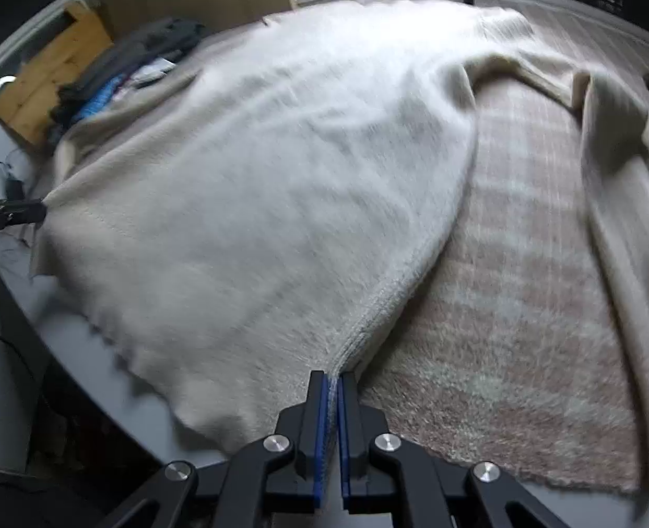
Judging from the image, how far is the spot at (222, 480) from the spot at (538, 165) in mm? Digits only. 227
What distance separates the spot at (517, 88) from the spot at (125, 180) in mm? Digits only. 358
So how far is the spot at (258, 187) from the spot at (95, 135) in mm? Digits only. 397
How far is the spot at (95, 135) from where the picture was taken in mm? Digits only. 380
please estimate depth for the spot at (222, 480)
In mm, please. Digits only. 63
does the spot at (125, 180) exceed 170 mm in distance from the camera Yes.
